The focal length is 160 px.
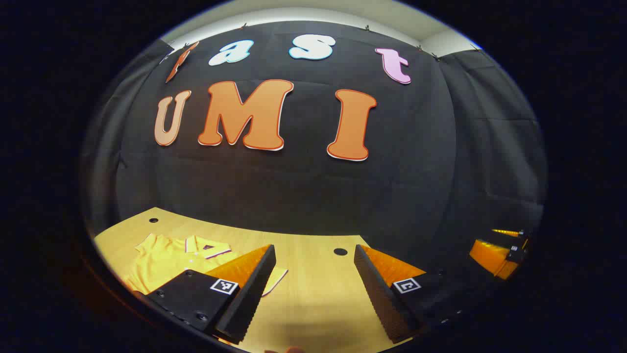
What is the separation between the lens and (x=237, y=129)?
0.53 meters

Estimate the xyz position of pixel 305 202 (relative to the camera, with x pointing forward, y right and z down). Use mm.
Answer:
(643, -32, 103)

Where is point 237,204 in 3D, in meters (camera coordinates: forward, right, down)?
(0.607, -0.327, 0.118)

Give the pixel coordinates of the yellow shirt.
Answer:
[166,260]

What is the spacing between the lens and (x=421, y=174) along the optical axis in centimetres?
54.2

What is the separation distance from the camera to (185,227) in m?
0.51

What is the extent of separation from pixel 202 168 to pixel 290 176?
0.39m

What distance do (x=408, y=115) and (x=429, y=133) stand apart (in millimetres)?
127

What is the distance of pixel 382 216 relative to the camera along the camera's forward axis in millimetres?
635

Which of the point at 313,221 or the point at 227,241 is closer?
the point at 227,241

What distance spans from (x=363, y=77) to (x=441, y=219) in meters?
0.80

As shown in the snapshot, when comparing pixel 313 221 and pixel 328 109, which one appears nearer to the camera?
pixel 328 109

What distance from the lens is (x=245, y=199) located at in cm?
60.6

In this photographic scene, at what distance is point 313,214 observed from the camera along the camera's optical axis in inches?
26.12

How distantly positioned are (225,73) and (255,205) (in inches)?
27.03

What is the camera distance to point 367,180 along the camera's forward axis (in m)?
0.64

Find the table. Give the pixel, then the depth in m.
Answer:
(314, 294), 0.341 m

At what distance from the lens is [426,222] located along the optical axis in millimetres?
544
